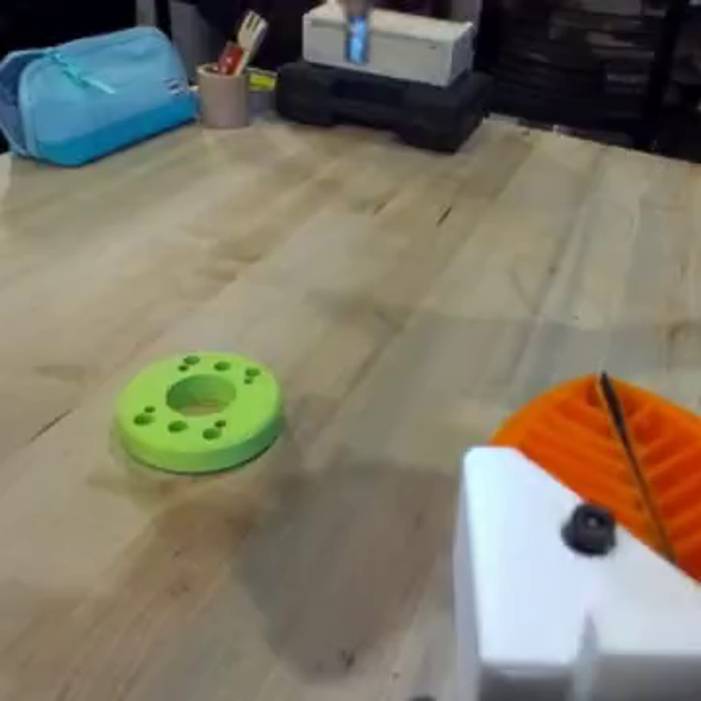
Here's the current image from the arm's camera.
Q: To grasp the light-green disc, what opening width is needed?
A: 8.8 centimetres.
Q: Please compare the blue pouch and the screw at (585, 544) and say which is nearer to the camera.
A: The screw.
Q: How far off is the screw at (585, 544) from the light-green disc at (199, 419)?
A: 31.2 centimetres.
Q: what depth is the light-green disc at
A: 38.6 centimetres.
